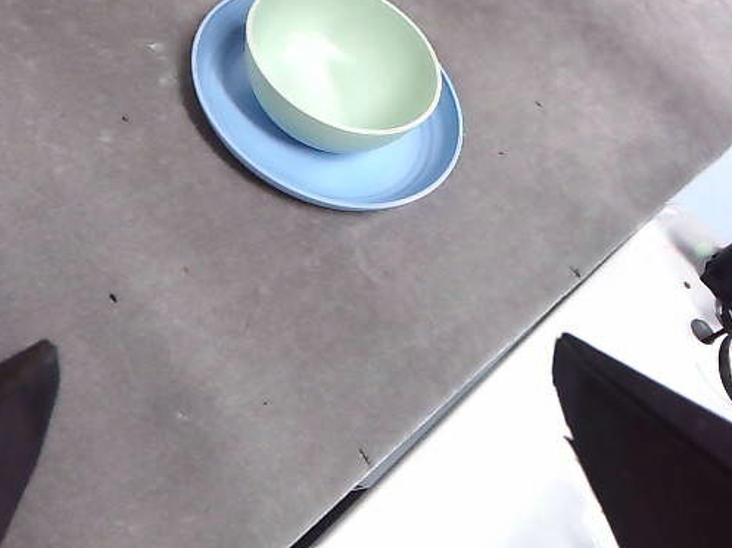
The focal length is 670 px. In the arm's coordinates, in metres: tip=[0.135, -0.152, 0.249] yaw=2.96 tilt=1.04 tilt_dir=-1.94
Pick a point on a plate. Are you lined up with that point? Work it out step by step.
Plate: pixel (391, 176)
Going straight down, the gripper lands: below the image
Error right in the image ≈ 0.127 m
Error up in the image ≈ 0.241 m
Image right, in the arm's axes = (cos(yaw), sin(yaw)) = (cos(2.96), sin(2.96)) = (-0.984, 0.181)
Image up, in the arm's axes = (-sin(yaw), cos(yaw)) = (-0.181, -0.984)
Move = error right * image right + error up * image up = 0.127 * (-0.984, 0.181) + 0.241 * (-0.181, -0.984) = (-0.169, -0.214) m
Goal = tip + move = (0.135, -0.152) + (-0.169, -0.214) = (-0.034, -0.366) m
Length of the move = sqrt((-0.169)^2 + (-0.214)^2) = 0.273 m
Lined up (within 0.02 m)? 0.273 >= 0.02, so no
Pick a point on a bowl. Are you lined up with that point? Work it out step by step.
Bowl: pixel (345, 75)
Going straight down, the gripper lands: below the image
Error right in the image ≈ 0.095 m
Error up in the image ≈ 0.326 m
Image right, in the arm's axes = (cos(yaw), sin(yaw)) = (cos(2.96), sin(2.96)) = (-0.984, 0.181)
Image up, in the arm's axes = (-sin(yaw), cos(yaw)) = (-0.181, -0.984)
Move = error right * image right + error up * image up = 0.095 * (-0.984, 0.181) + 0.326 * (-0.181, -0.984) = (-0.152, -0.304) m
Goal = tip + move = (0.135, -0.152) + (-0.152, -0.304) = (-0.017, -0.456) m
Length of the move = sqrt((-0.152)^2 + (-0.304)^2) = 0.340 m
Lined up (within 0.02 m)? 0.340 >= 0.02, so no
